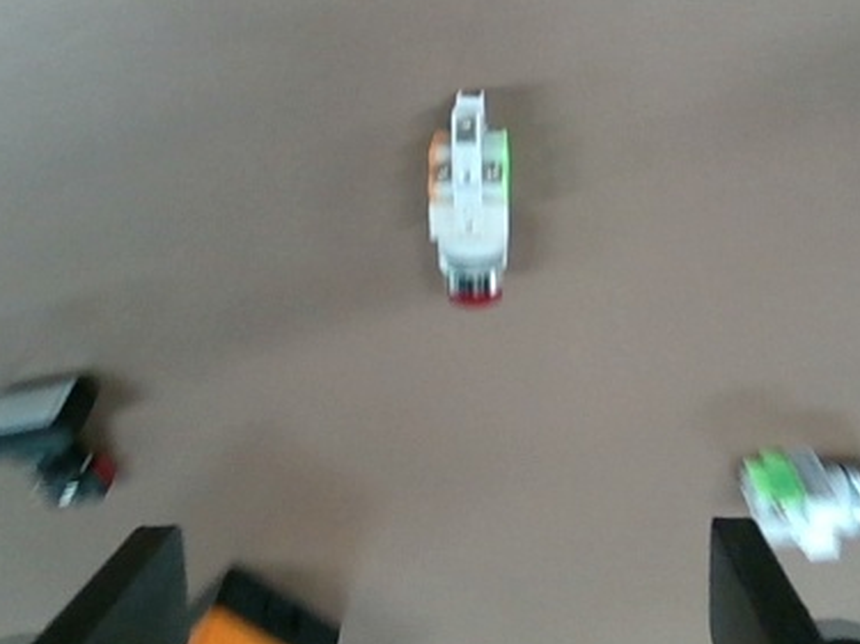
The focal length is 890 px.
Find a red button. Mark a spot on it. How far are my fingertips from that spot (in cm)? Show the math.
Where the fingertips would meet: at (453, 543), depth ~ 16.4 cm
Red button: at (471, 209), depth ~ 33.4 cm
Forward = object depth - fingertip depth = 33.4 - 16.4 = 17.0 cm
Right of the fingertips ~ -0.4 cm
Down from the fingertips ~ -6.1 cm
Straight-line distance = sqrt(forward**2 + right**2 + down**2) = sqrt(17.0**2 + (-0.4)**2 + (-6.1)**2) = 18.1 cm
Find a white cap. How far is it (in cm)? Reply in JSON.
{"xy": [40, 422], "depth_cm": 37.9}
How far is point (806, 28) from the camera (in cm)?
34.1
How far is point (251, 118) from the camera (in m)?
0.357
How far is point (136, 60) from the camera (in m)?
0.348
